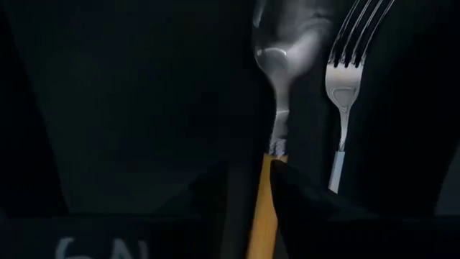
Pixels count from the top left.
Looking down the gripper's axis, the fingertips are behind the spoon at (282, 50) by 1.6cm.
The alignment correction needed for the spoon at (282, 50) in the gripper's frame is 1.3cm right and 5.4cm up.
